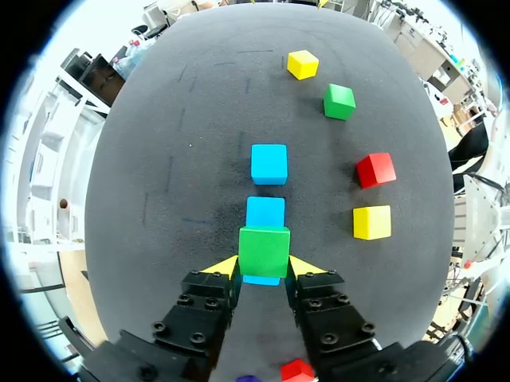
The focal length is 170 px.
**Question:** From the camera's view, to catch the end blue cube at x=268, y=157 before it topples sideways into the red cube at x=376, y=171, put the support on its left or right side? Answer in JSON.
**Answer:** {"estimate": "right"}

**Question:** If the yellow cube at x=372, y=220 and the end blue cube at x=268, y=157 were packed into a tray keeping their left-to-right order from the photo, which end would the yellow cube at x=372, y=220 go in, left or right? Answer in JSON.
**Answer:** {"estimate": "right"}

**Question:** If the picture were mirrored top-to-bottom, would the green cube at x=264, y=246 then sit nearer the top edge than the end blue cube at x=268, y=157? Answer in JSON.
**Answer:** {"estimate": "yes"}

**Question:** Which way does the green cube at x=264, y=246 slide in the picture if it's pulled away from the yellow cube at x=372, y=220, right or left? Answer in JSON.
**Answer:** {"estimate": "left"}

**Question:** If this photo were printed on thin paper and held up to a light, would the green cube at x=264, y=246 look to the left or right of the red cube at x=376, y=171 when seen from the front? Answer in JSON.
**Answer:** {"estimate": "left"}

